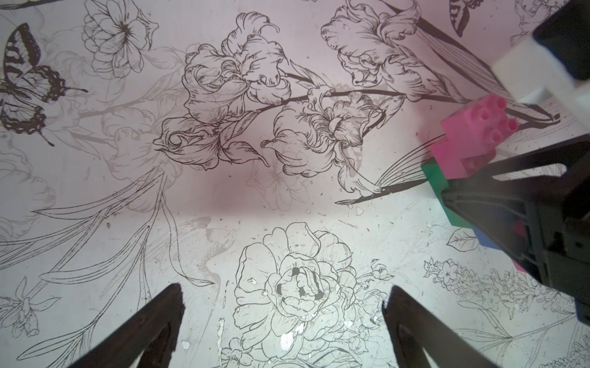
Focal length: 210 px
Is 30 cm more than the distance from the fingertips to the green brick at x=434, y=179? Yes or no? Yes
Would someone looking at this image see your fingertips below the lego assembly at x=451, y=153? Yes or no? Yes
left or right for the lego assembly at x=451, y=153 right
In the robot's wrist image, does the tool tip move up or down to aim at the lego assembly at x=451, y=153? up
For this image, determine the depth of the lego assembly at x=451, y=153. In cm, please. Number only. 16.0
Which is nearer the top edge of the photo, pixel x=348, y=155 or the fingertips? Pixel x=348, y=155
